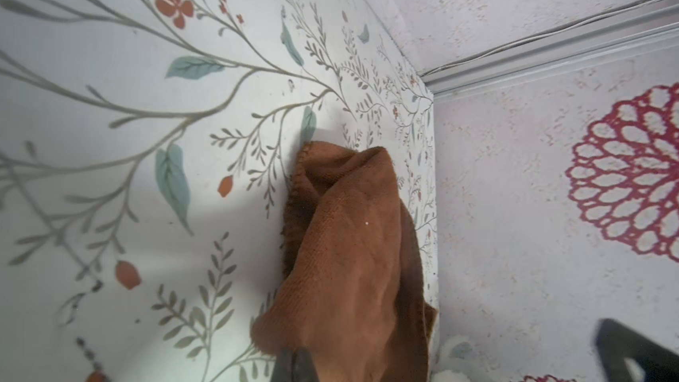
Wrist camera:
Centering the tool tip on the brown cloth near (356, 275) calls for a sideways translation of 3cm to the right.
The forward distance from the fingertips along the gripper's axis to the brown cloth is 5cm.
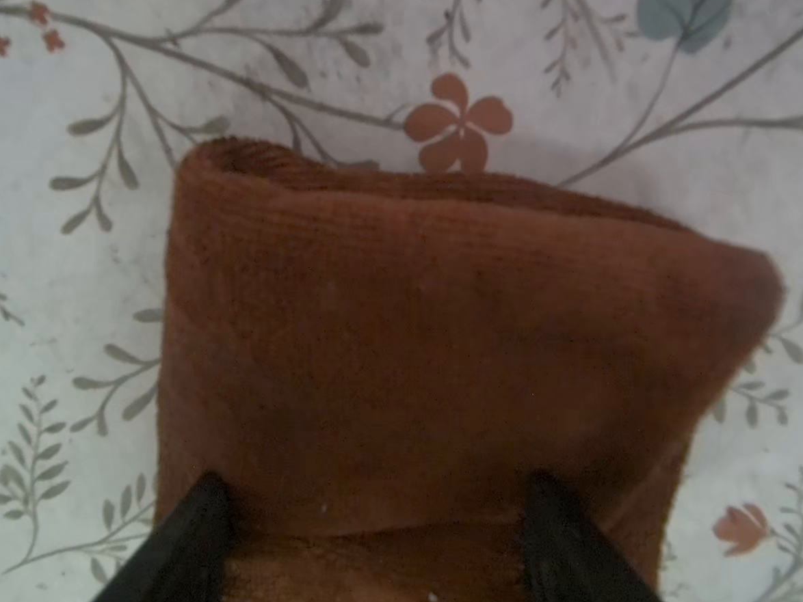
Centering the tool tip on the small brown soft fabric cloth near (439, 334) calls for a sideways translation of 1cm to the right.
